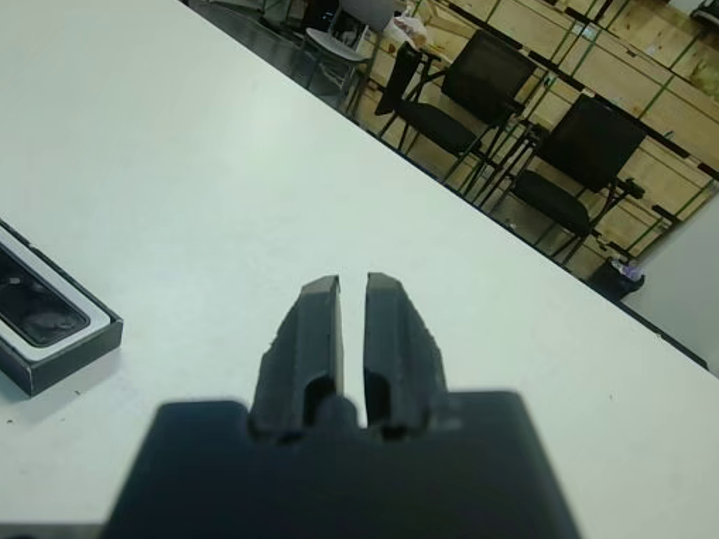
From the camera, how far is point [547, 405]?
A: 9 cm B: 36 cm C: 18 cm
B
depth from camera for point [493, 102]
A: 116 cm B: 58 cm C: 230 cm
C
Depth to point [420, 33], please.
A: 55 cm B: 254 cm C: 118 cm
B
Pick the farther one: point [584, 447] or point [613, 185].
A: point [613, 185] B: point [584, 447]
A
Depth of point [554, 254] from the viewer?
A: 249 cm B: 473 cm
A
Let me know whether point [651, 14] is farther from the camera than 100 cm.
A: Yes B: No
A
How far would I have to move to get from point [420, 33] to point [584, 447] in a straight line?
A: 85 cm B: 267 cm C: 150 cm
B
